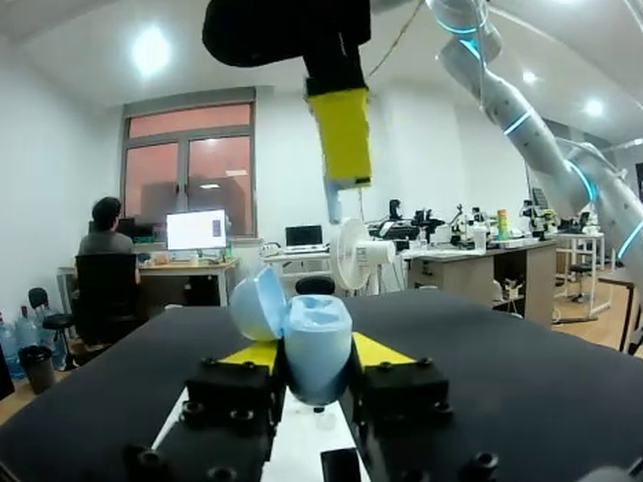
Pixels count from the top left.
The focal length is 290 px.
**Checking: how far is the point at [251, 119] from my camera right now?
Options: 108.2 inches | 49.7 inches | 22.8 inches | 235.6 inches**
108.2 inches

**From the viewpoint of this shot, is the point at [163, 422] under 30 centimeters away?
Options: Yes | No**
Yes

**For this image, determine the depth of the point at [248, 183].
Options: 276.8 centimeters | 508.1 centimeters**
276.8 centimeters

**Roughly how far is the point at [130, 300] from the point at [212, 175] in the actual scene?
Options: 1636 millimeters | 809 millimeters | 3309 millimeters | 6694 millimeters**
1636 millimeters

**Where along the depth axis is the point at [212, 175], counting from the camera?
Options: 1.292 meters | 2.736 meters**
2.736 meters

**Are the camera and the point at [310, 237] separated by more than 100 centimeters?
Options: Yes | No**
Yes

